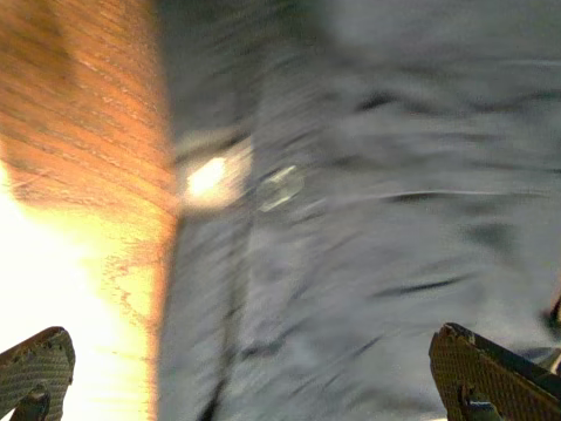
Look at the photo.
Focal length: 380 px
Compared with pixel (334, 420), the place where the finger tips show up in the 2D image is higher.
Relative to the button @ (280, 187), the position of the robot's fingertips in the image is lower.
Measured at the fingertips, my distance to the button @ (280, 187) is 13.2 cm.
